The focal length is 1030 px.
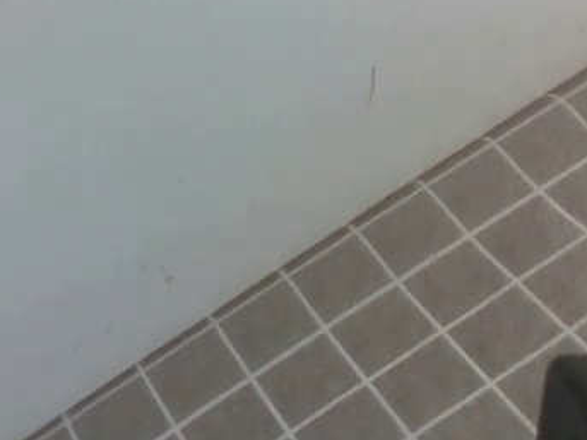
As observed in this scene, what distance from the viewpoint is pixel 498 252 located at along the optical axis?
60.9 cm

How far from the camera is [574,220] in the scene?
60.8cm

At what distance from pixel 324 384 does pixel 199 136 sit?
16.3 cm

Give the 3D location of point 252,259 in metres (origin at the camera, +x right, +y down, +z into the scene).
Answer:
(-0.024, 0.023, 0.598)

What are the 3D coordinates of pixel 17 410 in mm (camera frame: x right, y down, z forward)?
(-152, 105, 567)

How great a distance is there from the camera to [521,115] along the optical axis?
2.188 ft

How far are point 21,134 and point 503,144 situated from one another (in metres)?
0.326

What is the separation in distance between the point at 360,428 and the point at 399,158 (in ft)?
0.519

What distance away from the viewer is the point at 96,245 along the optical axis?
0.525 metres

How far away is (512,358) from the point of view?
1.844ft

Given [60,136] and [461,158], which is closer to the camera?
[60,136]

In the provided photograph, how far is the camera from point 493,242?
614mm

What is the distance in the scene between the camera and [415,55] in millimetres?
567

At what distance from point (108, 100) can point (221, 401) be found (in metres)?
0.209

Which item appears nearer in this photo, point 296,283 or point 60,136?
point 60,136

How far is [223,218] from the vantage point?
1.851ft

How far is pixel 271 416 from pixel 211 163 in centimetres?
14.9

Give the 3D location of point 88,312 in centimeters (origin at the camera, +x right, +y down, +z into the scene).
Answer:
(-11.0, 5.0, 55.2)

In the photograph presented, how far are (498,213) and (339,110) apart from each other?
0.420 feet

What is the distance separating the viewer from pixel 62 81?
0.445m
